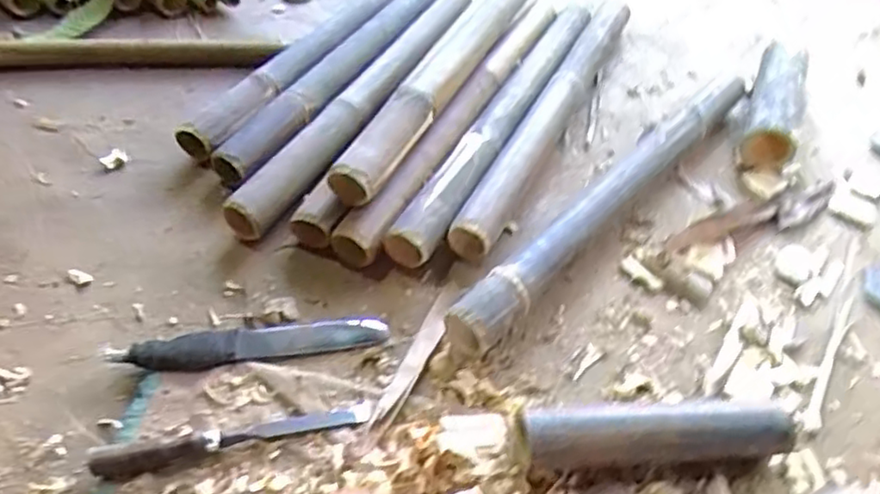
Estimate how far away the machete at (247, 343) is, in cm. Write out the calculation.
Edge pixels: (116, 361), (389, 325)
Physical span ≈ 28.9 cm
Span in the image = √((389 - 116)² + (361 - 325)²) = 275 px
Focal length ≈ 660 px
Distance from the camera = focal length · physical span / span in the image = 660 · 28.9 / 275 = 69.4 cm
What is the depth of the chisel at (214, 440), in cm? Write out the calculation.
Edge pixels: (86, 466), (368, 419)
Physical span ≈ 26.9 cm
Span in the image = √((368 - 86)² + (466 - 419)²) = 286 px
Distance from the camera = focal length · physical span / span in the image = 660 · 26.9 / 286 = 62.1 cm
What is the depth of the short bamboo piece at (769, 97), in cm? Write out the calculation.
Edge pixels: (782, 43), (751, 169)
Physical span ≈ 19.6 cm
Span in the image = √((782 - 751)² + (169 - 43)²) = 130 px
Distance from the camera = focal length · physical span / span in the image = 660 · 19.6 / 130 = 99.5 cm
